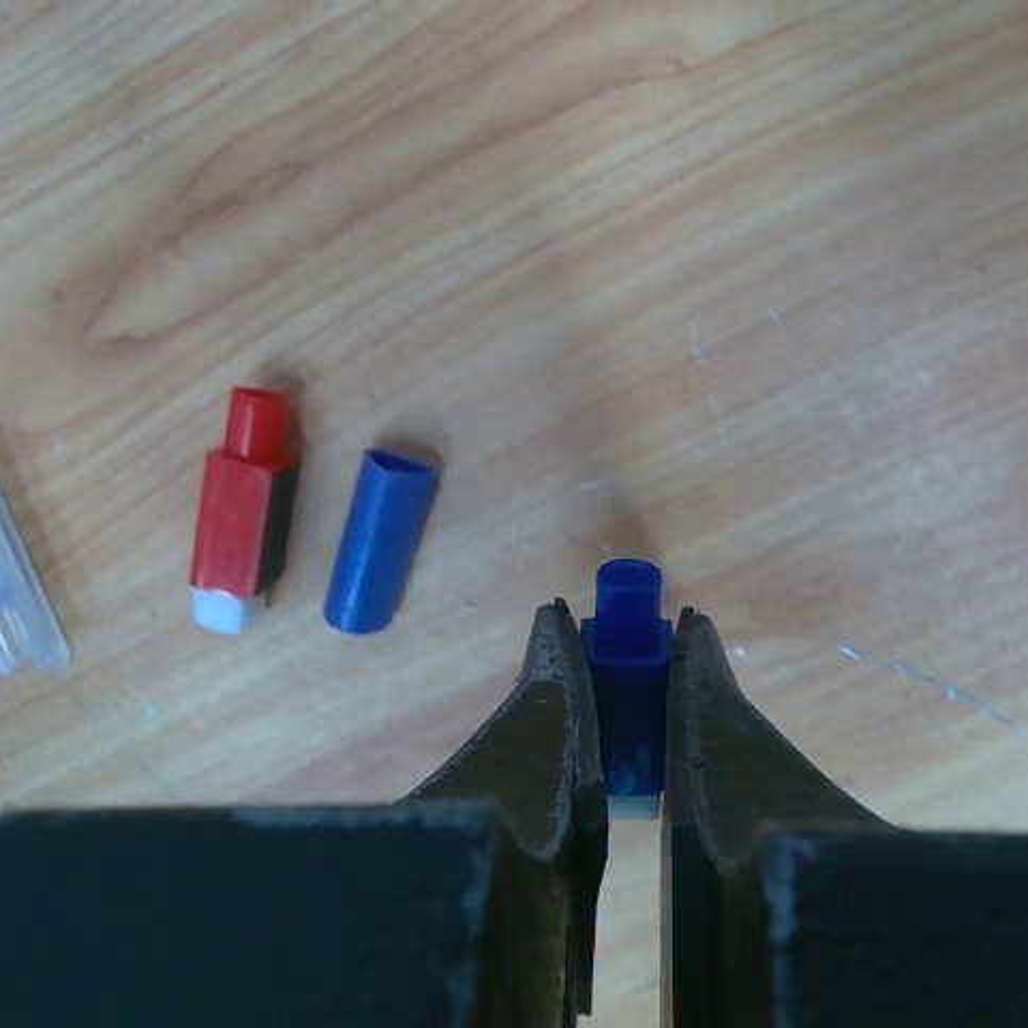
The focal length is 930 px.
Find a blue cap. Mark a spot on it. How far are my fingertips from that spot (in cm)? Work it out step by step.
Where the fingertips would meet: at (639, 631), depth ≈ 14.9 cm
Blue cap: at (395, 487), depth ≈ 15.1 cm
Forward = object depth − fingertip depth = 15.1 − 14.9 = 0.2 cm
Right of the fingertips ≈ -4.0 cm
Down from the fingertips ≈ -2.3 cm
Straight-line distance = √(forward² + right² + down²) = √(0.2² + (-4.0)² + (-2.3)²) = 4.6 cm
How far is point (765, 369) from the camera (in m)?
0.156
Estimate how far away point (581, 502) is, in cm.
16.2
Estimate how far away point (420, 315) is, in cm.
15.4
